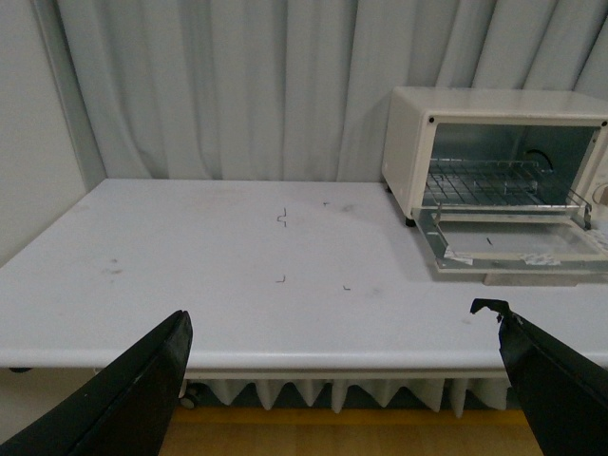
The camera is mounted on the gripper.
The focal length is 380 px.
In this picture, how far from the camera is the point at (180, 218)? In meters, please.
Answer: 0.698
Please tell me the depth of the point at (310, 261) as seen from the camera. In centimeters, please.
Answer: 57.1
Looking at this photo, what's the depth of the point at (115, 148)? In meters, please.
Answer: 0.753
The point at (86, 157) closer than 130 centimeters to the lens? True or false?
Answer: true
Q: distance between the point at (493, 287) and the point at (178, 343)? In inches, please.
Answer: 20.5
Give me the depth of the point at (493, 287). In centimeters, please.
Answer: 52.2
